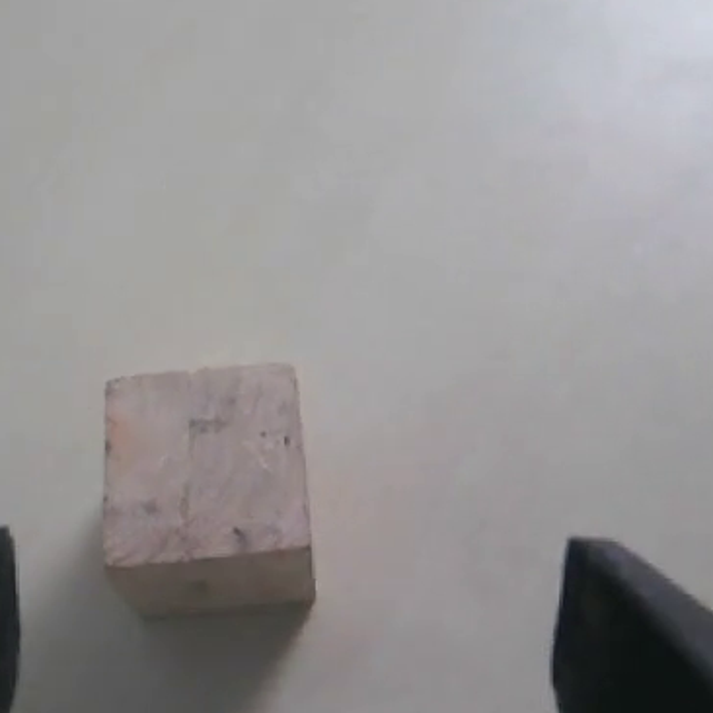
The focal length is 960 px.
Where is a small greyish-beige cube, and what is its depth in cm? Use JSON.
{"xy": [205, 468], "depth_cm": 18.3}
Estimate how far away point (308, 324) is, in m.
0.244
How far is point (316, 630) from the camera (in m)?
0.205
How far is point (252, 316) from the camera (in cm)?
24.6
